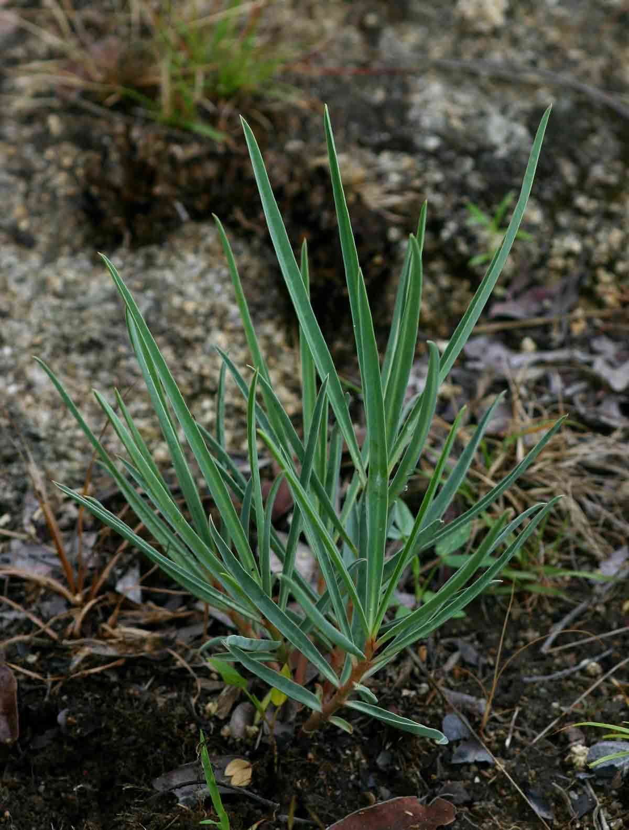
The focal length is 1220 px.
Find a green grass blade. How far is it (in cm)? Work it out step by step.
Pixel: (302, 301)
Endpoints: (242, 120), (364, 480)
Apparent size = √((364 - 242)² + (480 - 120)²) = 380 px
Real size ≈ 12.8 cm
Depth = focal length · real size / apparent size = 1220 · 12.8 / 380 = 41.1 cm
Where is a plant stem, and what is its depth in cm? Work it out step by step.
Pixel: (340, 692)
Endpoints: (306, 733), (374, 643)
Apparent size = √((374 - 306)² + (733 - 643)²) = 113 px
Real size ≈ 4.2 cm
Depth = focal length · real size / apparent size = 1220 · 4.2 / 113 = 45.3 cm
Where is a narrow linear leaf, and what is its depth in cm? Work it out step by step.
Pixel: (397, 721)
Endpoints: (347, 701), (447, 740)
Apparent size = √((447 - 347)² + (740 - 701)²) = 107 px
Real size ≈ 3.8 cm
Depth = focal length · real size / apparent size = 1220 · 3.8 / 107 = 43.3 cm
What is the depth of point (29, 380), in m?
0.633
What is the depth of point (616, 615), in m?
0.554
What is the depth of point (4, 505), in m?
0.587
